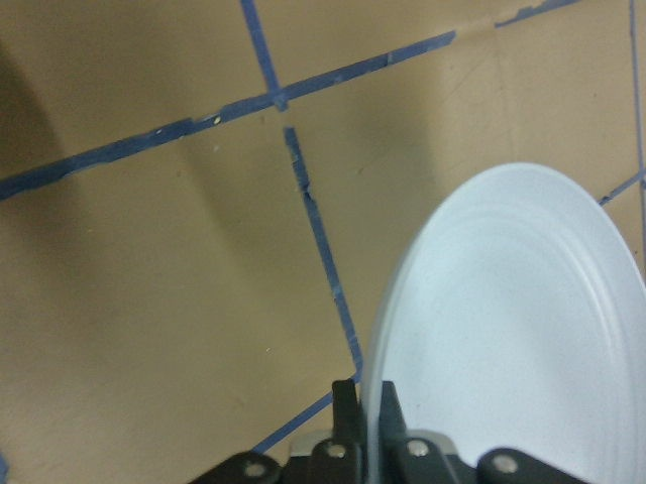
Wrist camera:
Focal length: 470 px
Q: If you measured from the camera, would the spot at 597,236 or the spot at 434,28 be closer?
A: The spot at 597,236 is the nearer one.
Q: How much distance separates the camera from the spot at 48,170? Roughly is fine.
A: The spot at 48,170 sits about 26 centimeters away.
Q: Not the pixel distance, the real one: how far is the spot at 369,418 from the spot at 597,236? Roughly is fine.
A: Approximately 16 centimeters.
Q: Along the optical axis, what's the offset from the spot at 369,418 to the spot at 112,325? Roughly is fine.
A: About 16 centimeters.
